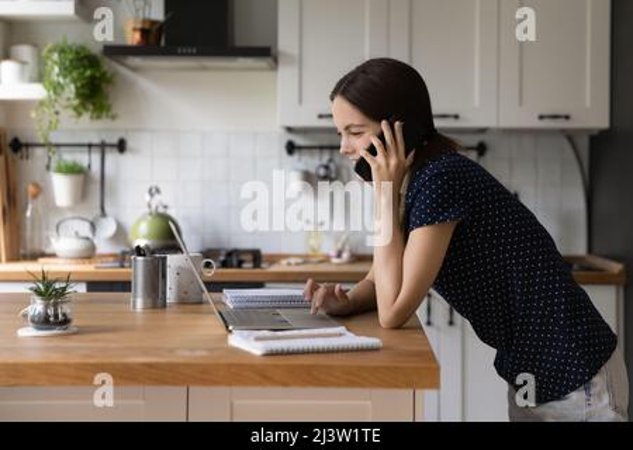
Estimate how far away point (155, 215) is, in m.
3.811
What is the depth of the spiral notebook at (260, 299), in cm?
218.4
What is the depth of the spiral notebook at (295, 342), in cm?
162.1
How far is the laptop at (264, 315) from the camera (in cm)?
192.1
